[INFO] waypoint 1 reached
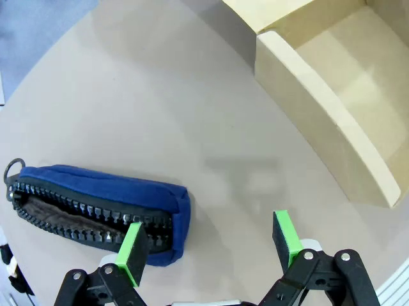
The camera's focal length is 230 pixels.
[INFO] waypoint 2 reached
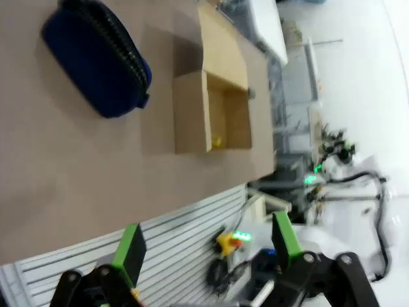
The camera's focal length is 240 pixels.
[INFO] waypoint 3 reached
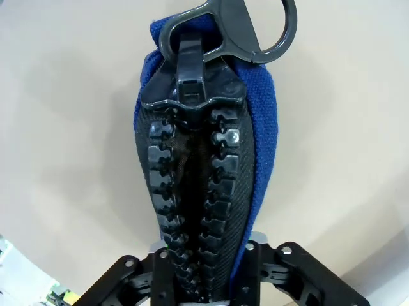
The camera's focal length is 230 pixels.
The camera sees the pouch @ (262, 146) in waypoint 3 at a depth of 7.4 centimeters.
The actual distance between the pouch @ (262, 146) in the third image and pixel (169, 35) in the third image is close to 4.8 centimeters.
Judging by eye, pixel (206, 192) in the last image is 7.1 centimeters from the camera.
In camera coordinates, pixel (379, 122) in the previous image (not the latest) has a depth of 323.8 centimeters.
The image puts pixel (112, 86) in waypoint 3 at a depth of 14.9 centimeters.
